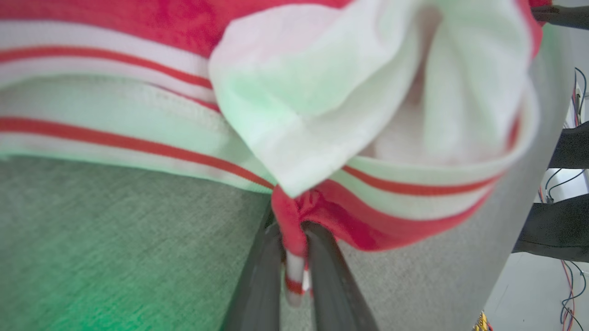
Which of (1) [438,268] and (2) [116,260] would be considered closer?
(2) [116,260]

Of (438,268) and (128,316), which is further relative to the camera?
(438,268)

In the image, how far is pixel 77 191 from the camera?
64mm

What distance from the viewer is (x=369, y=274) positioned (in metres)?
0.106

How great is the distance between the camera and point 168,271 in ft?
0.234

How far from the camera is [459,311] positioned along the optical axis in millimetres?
150

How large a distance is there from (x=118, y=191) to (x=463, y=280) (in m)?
0.200

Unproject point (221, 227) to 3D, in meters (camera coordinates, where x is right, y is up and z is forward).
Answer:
(-0.026, -0.025, 0.079)

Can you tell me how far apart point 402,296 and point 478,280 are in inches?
3.68

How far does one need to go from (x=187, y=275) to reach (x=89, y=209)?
3.6cm

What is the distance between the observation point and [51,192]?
0.062 metres

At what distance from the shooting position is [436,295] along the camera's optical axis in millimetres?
132

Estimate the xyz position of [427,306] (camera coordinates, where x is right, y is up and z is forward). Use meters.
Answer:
(0.076, -0.088, 0.128)

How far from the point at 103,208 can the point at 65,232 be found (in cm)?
1.2

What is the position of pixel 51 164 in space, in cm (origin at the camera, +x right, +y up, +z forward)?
(-7.0, -0.3, 6.2)

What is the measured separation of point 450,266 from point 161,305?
15.6cm

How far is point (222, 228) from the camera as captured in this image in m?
0.079

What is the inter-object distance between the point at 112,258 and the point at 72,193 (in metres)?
0.023

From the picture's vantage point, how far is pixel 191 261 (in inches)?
2.93

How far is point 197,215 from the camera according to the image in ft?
0.250
